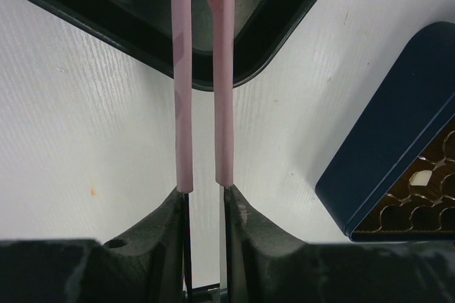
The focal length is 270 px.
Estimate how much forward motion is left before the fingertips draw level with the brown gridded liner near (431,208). In the gripper's forward direction, the gap from the tips to the brown gridded liner near (431,208) measures 0.052 meters.
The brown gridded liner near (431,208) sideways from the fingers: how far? Compared with the fingertips, the brown gridded liner near (431,208) sits off to the side by 0.233 meters to the right.
